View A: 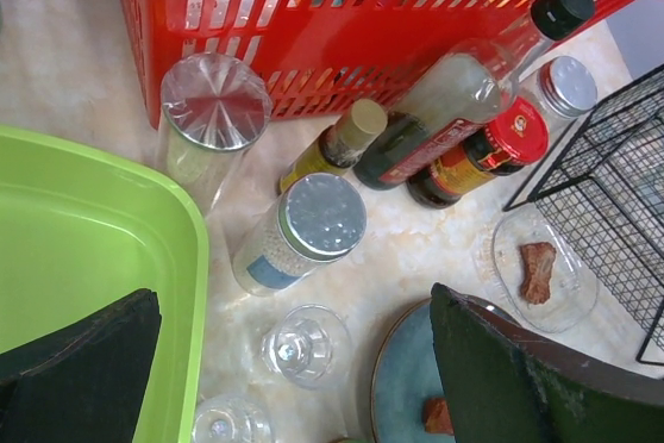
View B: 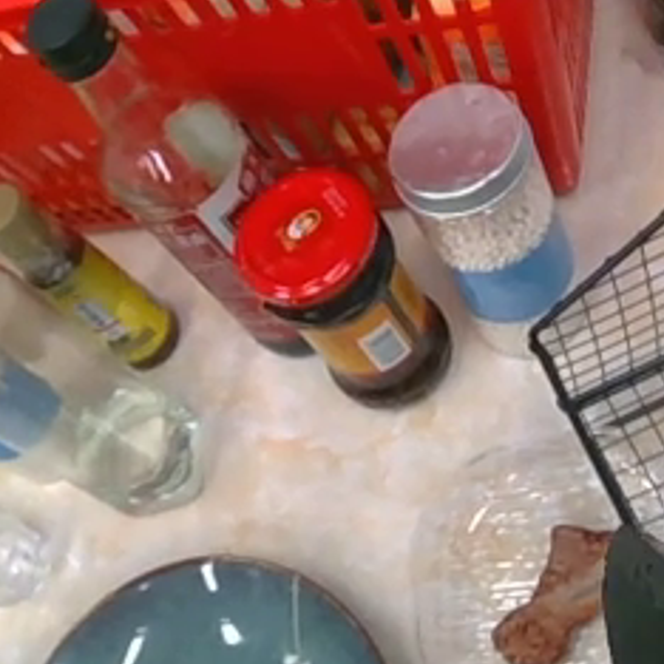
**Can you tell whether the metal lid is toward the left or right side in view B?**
right

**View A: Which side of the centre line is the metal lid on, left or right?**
left

